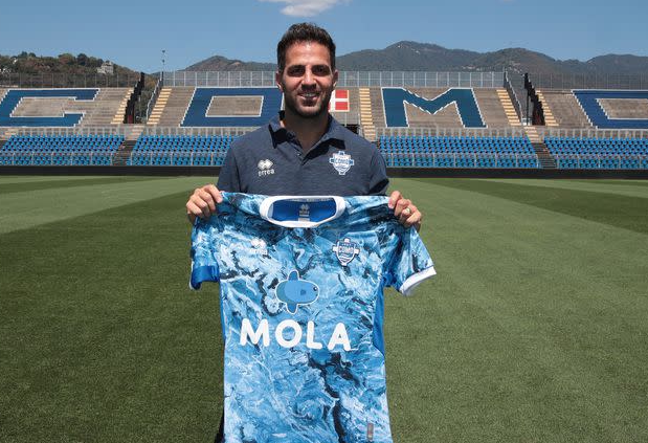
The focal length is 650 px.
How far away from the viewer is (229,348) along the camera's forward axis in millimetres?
2265

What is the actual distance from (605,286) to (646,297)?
1.65 feet

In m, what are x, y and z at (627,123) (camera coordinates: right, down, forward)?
(18.63, -6.04, 40.83)

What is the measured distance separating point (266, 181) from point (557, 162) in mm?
35478

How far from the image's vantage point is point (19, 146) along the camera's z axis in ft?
122

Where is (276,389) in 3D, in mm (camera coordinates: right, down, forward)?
(-163, 577, 2251)

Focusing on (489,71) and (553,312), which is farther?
(489,71)

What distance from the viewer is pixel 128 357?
166 inches

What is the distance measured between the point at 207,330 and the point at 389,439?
9.38 ft

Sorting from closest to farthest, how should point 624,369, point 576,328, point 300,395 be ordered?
point 300,395
point 624,369
point 576,328

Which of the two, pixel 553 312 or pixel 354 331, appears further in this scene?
pixel 553 312

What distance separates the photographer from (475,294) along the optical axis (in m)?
6.15

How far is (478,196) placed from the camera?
58.4 feet

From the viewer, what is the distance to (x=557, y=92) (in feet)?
148

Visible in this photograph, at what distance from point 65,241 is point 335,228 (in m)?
7.34

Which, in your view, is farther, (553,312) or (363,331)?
(553,312)

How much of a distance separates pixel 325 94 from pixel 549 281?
512 cm

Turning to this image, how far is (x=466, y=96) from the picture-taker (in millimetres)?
44756

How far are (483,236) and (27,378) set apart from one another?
739 centimetres

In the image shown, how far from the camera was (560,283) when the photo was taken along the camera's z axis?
6675 mm

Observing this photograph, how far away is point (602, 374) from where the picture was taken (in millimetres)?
4077

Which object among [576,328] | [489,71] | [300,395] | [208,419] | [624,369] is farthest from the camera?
[489,71]

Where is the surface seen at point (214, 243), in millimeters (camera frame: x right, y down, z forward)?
(-399, 80, 2361)
